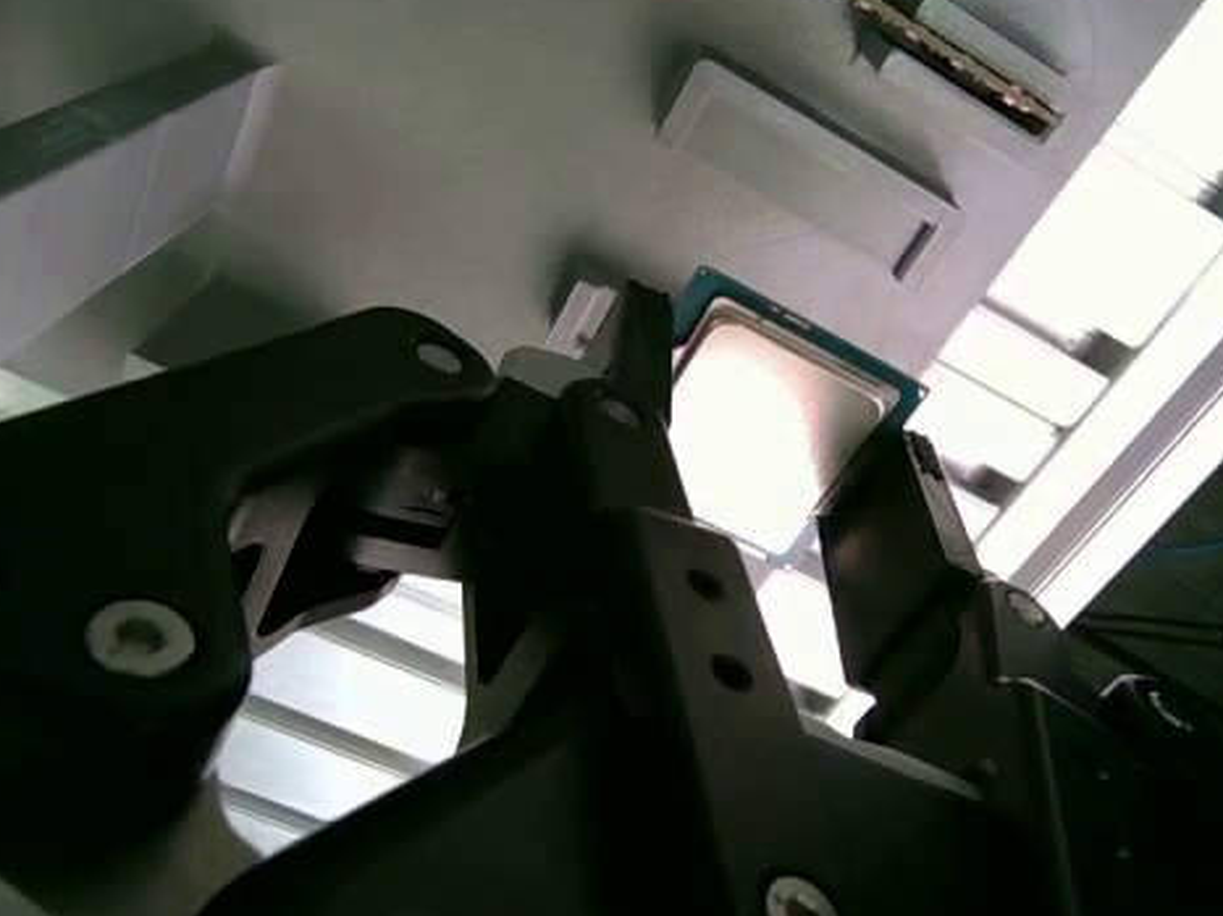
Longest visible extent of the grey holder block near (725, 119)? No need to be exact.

I'd put the grey holder block near (725, 119) at 2 inches.

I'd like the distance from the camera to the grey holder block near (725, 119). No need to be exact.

The grey holder block near (725, 119) sits about 7 inches away.

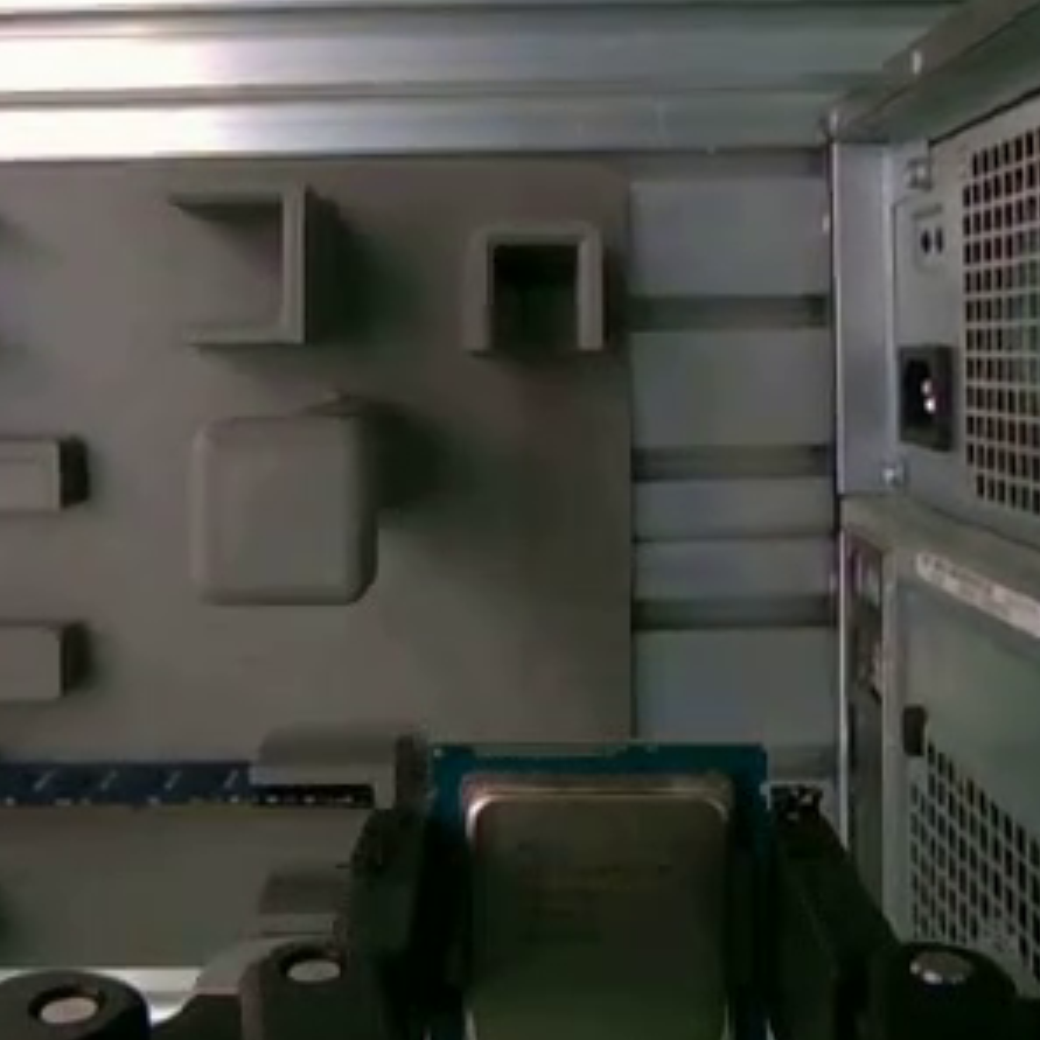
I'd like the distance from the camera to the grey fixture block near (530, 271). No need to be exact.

The grey fixture block near (530, 271) sits about 14 inches away.

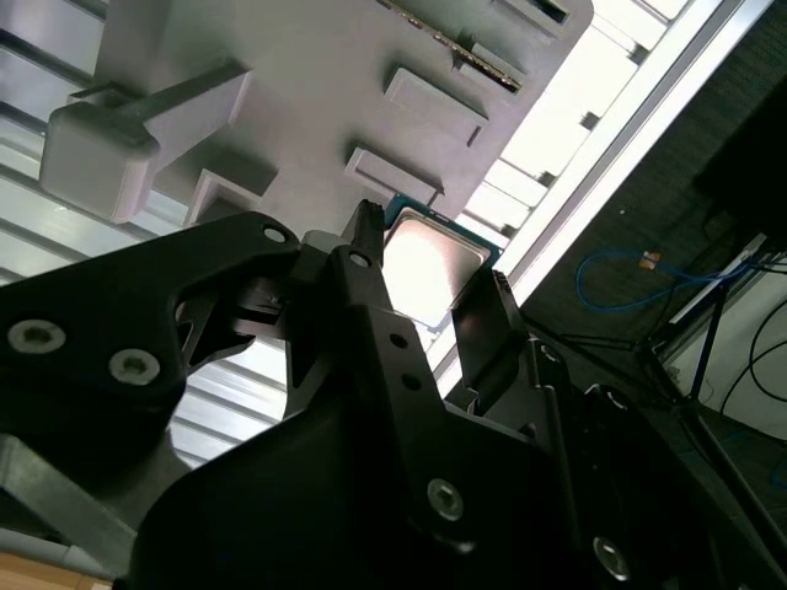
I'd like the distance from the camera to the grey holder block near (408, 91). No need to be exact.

The grey holder block near (408, 91) sits about 10 inches away.

